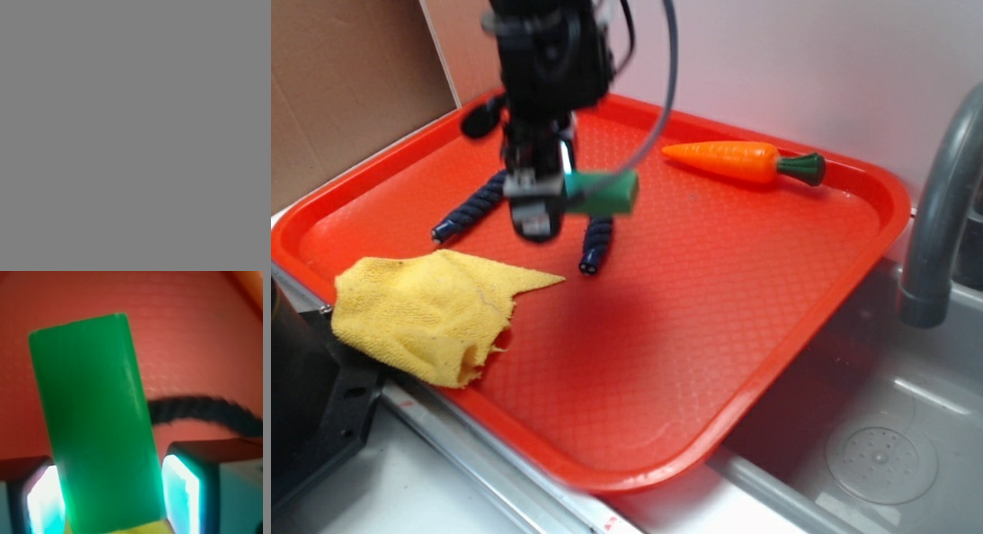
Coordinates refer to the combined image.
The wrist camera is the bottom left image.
From the camera, how far is the surface at (192, 298)?

12 cm

From the camera, how far is the surface at (210, 383)?

13 cm

From the camera, how far is the surface at (151, 302)?

12 cm

From the camera, how far is the surface at (142, 288)?

12 cm

